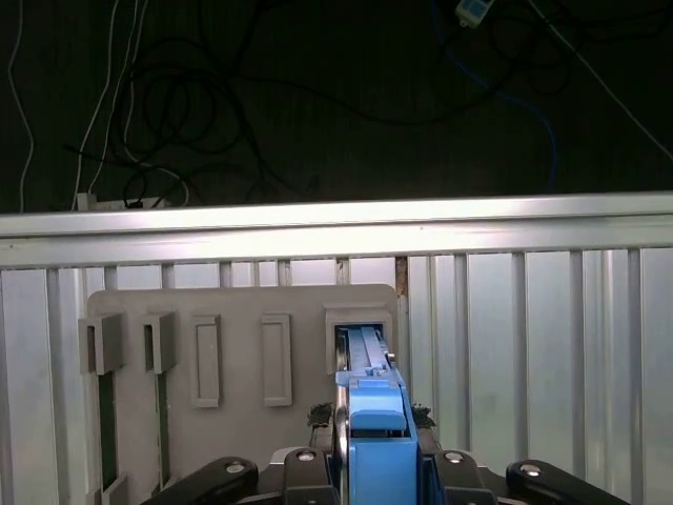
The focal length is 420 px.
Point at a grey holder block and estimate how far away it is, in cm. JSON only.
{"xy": [101, 349], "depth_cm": 25.3}
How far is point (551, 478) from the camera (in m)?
0.100
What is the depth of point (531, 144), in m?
1.111
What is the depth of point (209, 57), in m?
1.101
